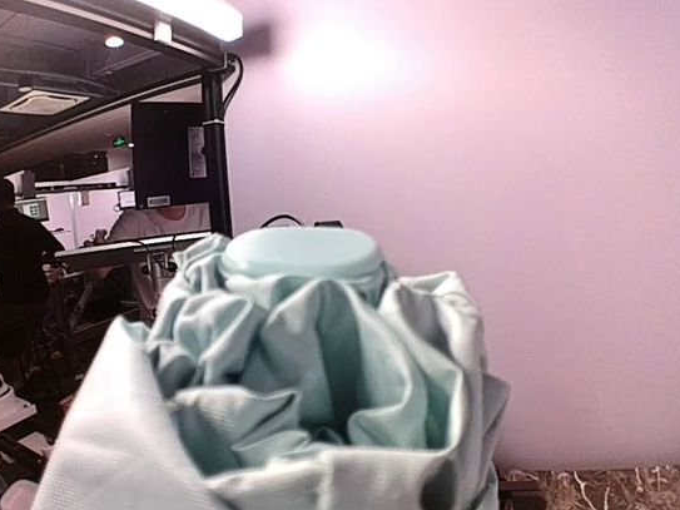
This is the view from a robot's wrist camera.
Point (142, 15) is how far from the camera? 19.4 inches
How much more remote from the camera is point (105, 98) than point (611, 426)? 113.4 inches
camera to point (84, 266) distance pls 32.6 inches
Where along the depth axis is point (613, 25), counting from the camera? 20.9 inches
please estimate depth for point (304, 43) 27.2 inches
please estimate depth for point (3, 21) 91.8 inches
